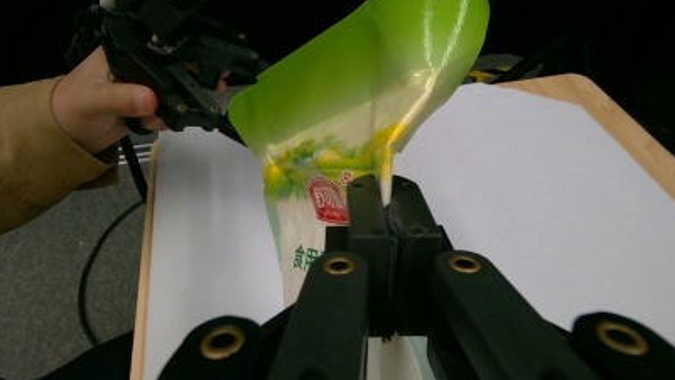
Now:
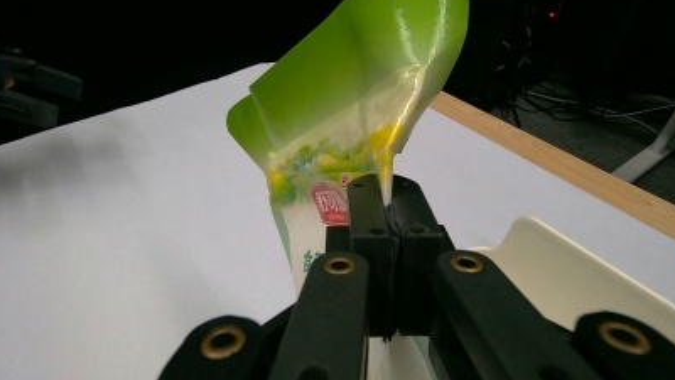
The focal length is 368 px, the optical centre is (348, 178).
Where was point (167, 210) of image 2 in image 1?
hidden
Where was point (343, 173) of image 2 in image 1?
moved
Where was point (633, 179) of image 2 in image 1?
out of view
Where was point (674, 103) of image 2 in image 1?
out of view
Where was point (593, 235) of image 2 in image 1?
out of view
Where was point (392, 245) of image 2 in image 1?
on the gripper
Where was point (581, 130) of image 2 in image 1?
out of view
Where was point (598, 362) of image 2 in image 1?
on the gripper
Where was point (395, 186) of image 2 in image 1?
on the gripper
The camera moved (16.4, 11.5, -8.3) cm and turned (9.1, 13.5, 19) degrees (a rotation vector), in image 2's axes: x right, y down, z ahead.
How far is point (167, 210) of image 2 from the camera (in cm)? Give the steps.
Match in image 1: hidden, so can't triangulate
Depth ≈ 36.2 cm
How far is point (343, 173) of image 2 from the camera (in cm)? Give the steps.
Match in image 1: it moved, so can't triangulate
Depth ≈ 13.5 cm
